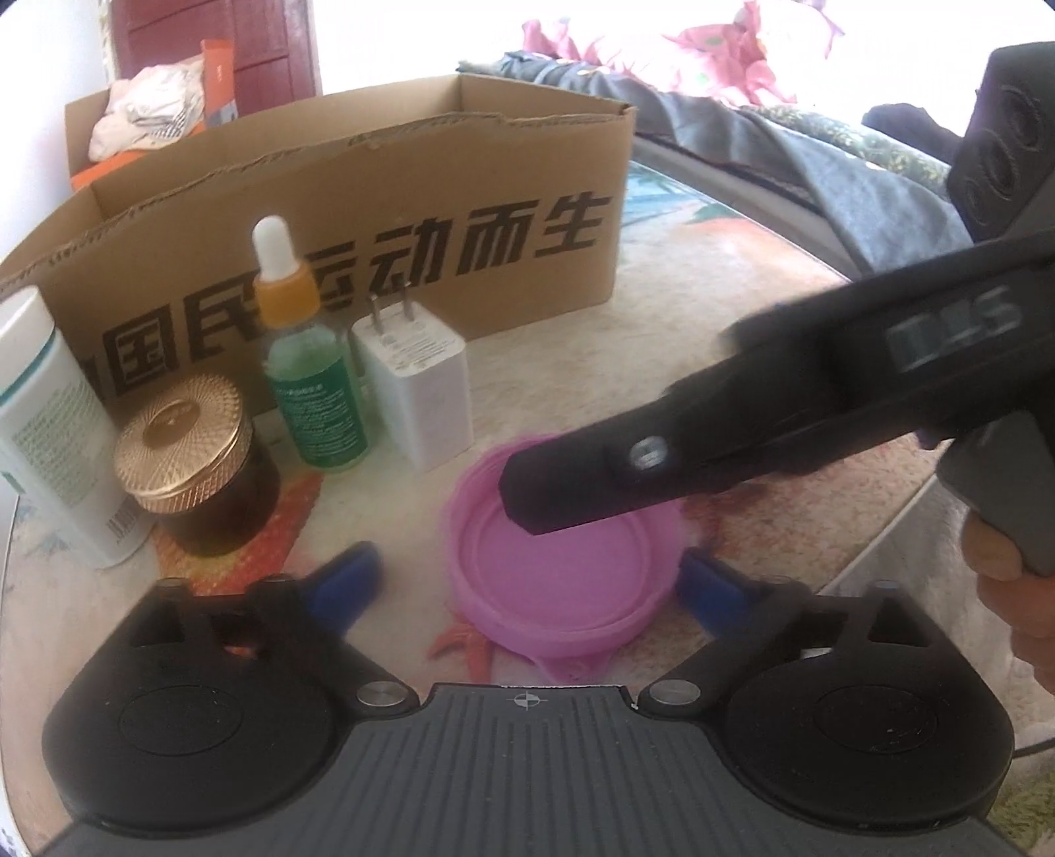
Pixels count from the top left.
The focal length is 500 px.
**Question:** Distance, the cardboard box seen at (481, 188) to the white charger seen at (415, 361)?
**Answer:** Around 7.9 centimeters.

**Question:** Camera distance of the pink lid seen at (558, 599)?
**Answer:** Around 14.2 centimeters.

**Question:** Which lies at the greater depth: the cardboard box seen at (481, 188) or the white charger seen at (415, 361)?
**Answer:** The cardboard box.

